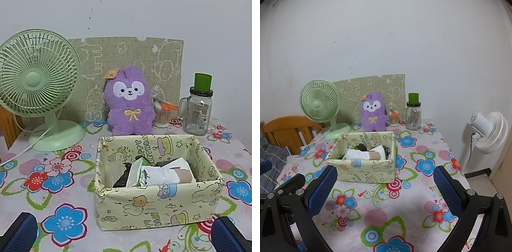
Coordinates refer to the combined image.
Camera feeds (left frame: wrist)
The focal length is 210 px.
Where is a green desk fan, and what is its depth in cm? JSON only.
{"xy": [37, 88], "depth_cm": 42.0}
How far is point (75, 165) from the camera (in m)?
0.499
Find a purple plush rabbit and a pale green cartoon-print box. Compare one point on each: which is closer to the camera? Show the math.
Purple plush rabbit: pixel (128, 101), depth ≈ 57.7 cm
Pale green cartoon-print box: pixel (156, 207), depth ≈ 30.1 cm
Compare the depths: 30.1 < 57.7
Closer to the camera: pale green cartoon-print box
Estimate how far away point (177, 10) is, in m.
0.536
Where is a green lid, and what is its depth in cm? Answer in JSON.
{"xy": [202, 82], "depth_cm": 54.4}
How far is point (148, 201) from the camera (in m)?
0.289
